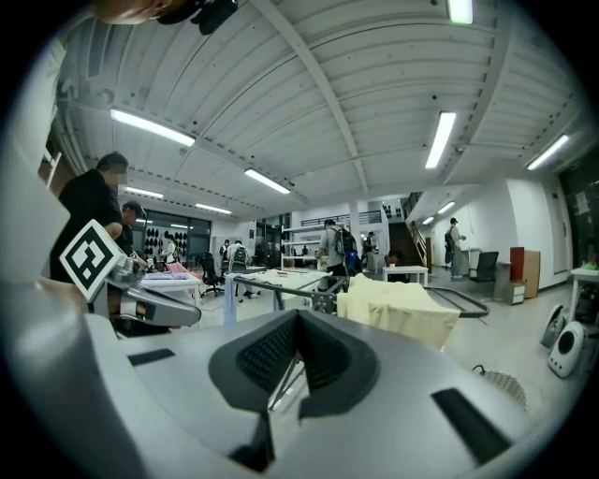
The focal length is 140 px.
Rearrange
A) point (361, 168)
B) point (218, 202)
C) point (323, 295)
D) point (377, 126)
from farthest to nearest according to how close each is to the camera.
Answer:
point (218, 202) > point (361, 168) > point (377, 126) > point (323, 295)

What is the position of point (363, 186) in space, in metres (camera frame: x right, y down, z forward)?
(1.510, -1.352, 3.201)

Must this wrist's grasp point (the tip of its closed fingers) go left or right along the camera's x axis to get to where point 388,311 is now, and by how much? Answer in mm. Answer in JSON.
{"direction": "right", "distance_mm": 293}

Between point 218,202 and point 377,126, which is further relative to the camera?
point 218,202

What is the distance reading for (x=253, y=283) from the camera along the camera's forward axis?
0.714 metres

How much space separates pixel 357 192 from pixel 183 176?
4511mm

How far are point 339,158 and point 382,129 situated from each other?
970mm

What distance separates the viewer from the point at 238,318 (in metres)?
2.100

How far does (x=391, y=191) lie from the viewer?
324.3 cm

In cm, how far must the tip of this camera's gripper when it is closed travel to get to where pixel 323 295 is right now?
43.7

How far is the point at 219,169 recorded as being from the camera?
2.633m

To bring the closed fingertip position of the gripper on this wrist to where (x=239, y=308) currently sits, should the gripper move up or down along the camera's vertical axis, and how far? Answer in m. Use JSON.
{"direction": "down", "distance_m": 1.320}

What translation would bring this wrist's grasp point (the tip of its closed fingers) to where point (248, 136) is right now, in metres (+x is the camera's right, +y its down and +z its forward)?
(-0.842, -1.708, 1.729)

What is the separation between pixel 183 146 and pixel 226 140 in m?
0.828

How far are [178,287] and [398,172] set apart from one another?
14.159 ft

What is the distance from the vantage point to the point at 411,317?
35.7 centimetres

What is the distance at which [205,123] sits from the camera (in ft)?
4.702

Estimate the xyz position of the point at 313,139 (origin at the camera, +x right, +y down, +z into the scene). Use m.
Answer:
(0.172, -1.650, 2.000)

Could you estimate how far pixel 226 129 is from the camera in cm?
163.1

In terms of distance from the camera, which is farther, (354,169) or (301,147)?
(354,169)

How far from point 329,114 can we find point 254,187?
273.5cm

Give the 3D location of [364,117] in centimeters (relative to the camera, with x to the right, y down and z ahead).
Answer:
(85.3, -170.7, 147.5)

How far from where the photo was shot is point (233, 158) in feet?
7.297

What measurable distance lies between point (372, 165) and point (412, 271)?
2256 millimetres

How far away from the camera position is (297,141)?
203.5 cm

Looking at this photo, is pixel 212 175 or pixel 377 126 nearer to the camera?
pixel 377 126

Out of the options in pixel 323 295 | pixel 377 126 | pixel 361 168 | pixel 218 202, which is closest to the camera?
pixel 323 295
